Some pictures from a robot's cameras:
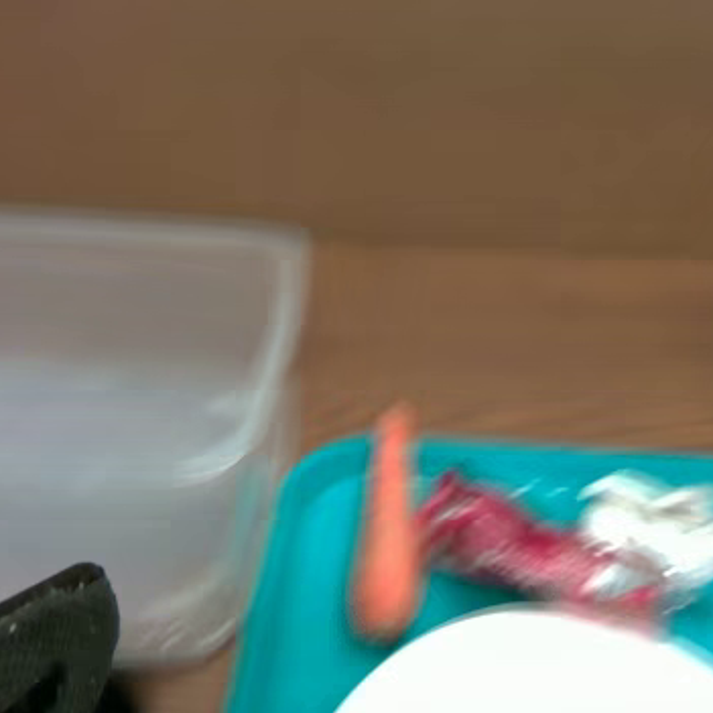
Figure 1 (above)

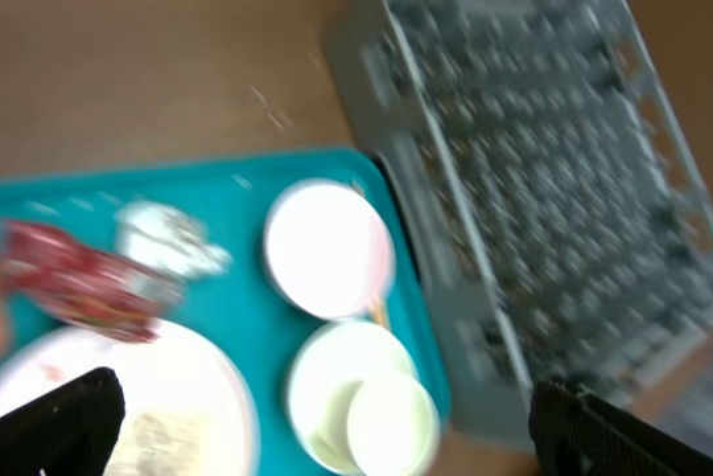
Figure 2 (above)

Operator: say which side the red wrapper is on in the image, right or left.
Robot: left
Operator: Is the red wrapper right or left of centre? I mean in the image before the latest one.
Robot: right
